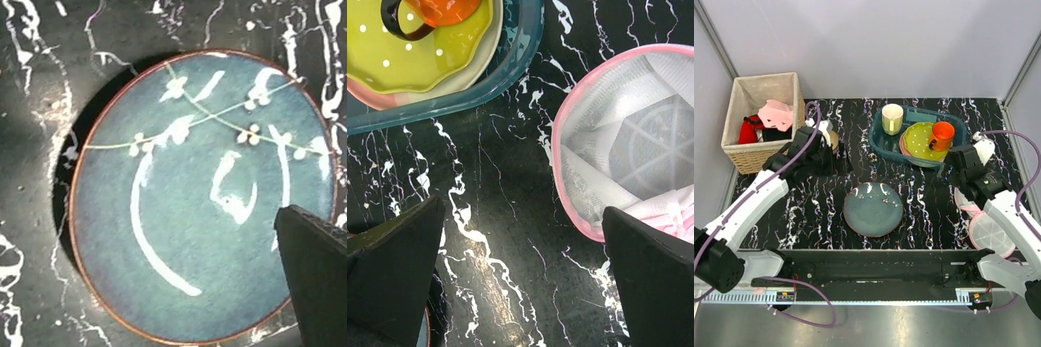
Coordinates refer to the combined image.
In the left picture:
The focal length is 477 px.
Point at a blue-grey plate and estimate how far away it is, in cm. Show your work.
Pixel: (200, 196)
Opposite edges: (128, 328), (269, 65)
Apparent span = √((269 - 128)² + (328 - 65)²) = 298 px
True span ≈ 20.7 cm
Distance from the camera = focal length × true span / apparent span = 477 × 20.7 / 298 = 33.1 cm
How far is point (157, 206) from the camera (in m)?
0.338
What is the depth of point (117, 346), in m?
0.351
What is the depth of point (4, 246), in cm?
31.2
